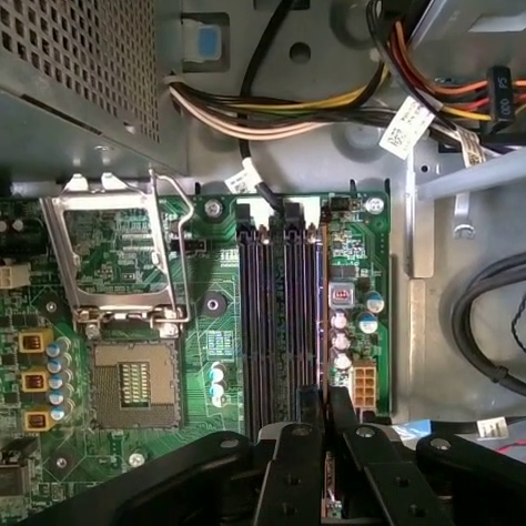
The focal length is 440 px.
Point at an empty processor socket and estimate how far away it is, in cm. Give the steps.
Location: (133, 375)
Endpoints: (134, 343), (137, 426)
Size in the image = sqrt((137 - 134)**2 + (426 - 343)**2) = 83 px
Actual size ~ 4.0 cm
Distance from the camera = focal length * actual size / size in the image = 440 * 4.0 / 83 = 21.2 cm
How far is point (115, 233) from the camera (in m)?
0.199
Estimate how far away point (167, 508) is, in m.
0.088
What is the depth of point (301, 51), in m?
0.202
